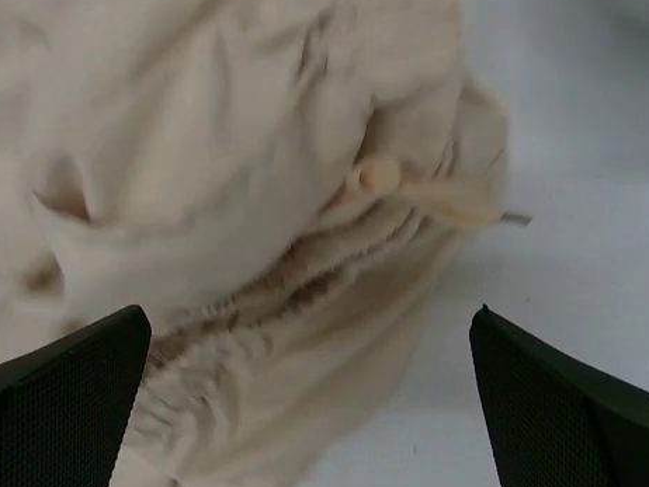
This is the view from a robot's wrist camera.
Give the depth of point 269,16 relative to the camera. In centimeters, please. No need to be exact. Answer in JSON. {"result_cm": 23}
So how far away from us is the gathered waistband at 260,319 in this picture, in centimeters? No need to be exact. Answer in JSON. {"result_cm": 27}
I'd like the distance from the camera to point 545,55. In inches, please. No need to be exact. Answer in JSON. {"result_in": 10}
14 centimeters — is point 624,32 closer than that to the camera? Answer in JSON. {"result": false}
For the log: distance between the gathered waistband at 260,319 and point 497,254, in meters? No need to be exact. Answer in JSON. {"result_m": 0.12}
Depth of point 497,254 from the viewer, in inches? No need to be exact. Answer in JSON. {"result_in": 11}
